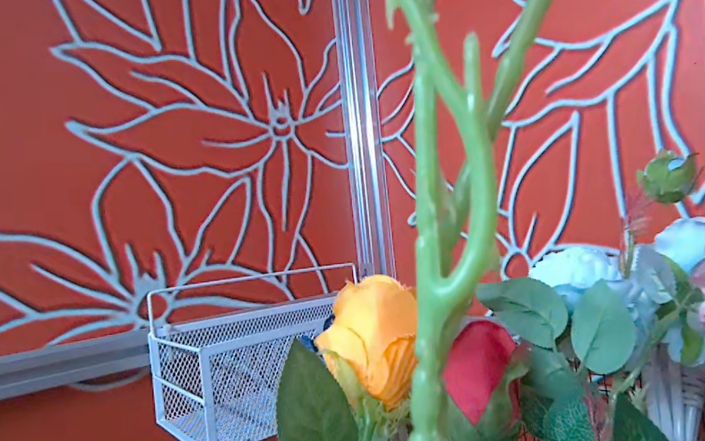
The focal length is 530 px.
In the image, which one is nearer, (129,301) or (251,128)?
(129,301)

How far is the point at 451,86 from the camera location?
81 mm

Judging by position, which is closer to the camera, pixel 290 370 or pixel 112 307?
pixel 290 370

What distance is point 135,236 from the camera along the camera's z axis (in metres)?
0.570

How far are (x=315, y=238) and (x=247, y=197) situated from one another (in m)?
0.099

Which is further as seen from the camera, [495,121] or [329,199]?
[329,199]

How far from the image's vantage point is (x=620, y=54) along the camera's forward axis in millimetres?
434

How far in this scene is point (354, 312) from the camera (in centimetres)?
26.3

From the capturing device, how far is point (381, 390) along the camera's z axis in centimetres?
25.3

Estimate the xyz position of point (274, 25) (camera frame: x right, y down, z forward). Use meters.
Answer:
(-0.091, -0.226, 0.681)

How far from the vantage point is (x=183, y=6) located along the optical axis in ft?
2.027

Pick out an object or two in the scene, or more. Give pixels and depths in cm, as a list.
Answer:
- tall green peony stem (425, 436): 8.2 cm

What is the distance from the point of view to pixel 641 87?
16.56 inches

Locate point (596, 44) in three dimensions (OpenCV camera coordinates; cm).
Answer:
(22.2, -14.8, 45.2)

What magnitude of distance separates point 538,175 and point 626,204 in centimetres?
9.8

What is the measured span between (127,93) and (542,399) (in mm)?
499

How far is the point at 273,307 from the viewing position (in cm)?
61.9

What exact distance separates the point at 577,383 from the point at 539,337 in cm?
2.9
